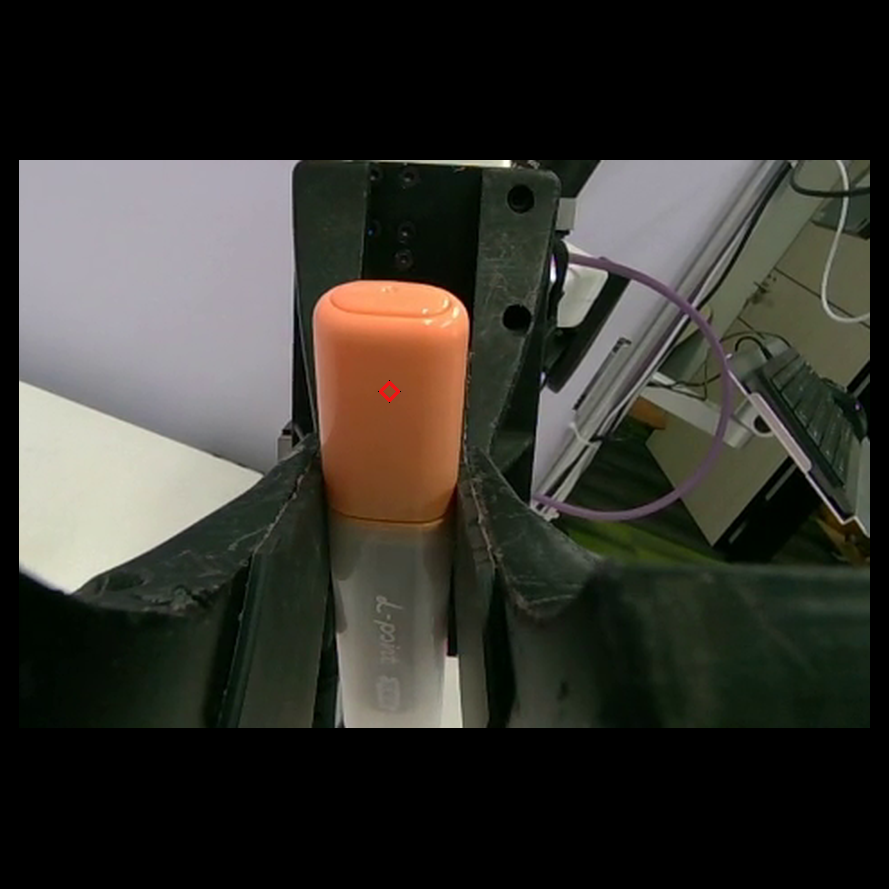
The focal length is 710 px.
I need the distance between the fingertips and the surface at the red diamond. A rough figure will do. About 4 cm.
